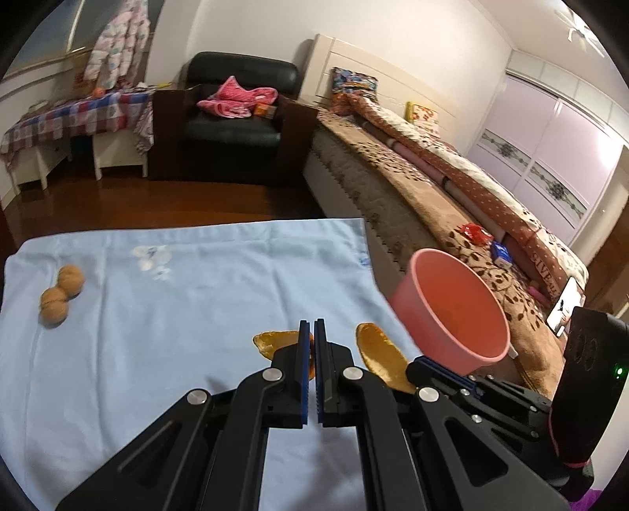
As the crow flies, the blue cloth at (197, 295) to the pink bucket at (452, 299) is 44.8 cm.
Judging by eye, the blue cloth at (197, 295) is 23.4 cm from the camera.
From the lens, the pink bucket at (452, 299) is about 42.7 cm away.
Taking depth into account, the spot at pixel (317, 266) and the spot at pixel (294, 337) are 17.8 cm apart.
Looking through the camera, the spot at pixel (400, 170) is about 81.0 cm away.
The distance from the camera to the spot at pixel (367, 228) is 87.6 cm.
